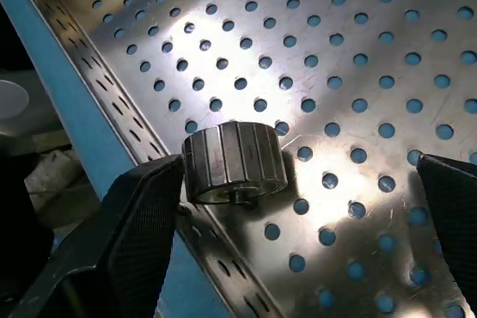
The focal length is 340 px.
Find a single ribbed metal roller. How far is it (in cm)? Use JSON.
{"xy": [235, 161], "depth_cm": 10.0}
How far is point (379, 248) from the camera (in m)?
0.109
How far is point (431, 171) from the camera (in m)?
0.096
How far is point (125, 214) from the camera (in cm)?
6.5
